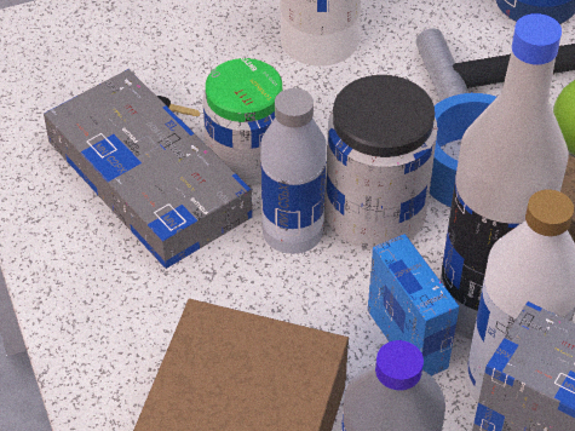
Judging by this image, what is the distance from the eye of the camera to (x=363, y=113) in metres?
1.060

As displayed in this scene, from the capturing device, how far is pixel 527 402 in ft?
2.686

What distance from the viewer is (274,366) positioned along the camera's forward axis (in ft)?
3.212

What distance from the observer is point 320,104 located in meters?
1.248

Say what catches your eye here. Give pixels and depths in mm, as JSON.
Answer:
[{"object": "box", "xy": [149, 167], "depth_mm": 1144}, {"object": "hammer", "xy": [568, 57], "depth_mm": 1256}, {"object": "bottle", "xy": [293, 174], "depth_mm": 1057}]

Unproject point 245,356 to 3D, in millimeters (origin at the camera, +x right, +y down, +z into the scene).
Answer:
(-31, 104, 984)

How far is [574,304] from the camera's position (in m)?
0.942

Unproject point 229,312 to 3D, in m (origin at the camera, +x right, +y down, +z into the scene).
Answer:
(-0.044, 0.074, 1.009)

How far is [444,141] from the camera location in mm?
1211

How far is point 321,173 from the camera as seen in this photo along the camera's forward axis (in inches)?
42.30

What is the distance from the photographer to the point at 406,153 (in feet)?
3.442
